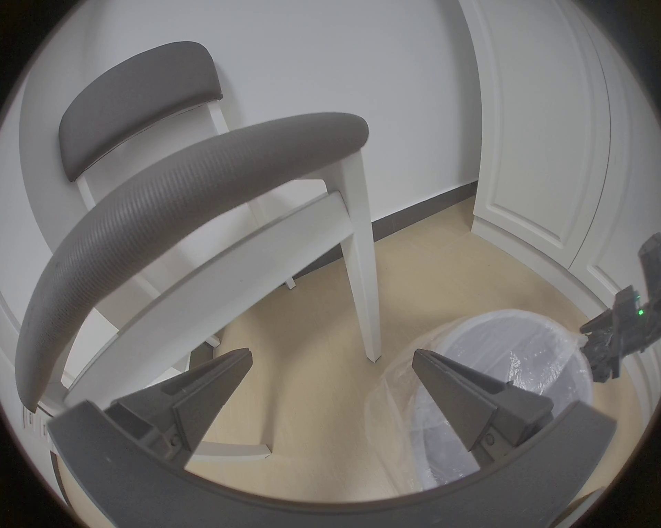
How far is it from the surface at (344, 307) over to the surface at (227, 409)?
Approximately 43.6 cm

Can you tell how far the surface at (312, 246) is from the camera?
Approximately 13.2 cm

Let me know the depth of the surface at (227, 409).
Approximately 33.8 cm

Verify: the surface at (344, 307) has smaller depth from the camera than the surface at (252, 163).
No

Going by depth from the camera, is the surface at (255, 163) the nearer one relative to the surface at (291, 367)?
Yes

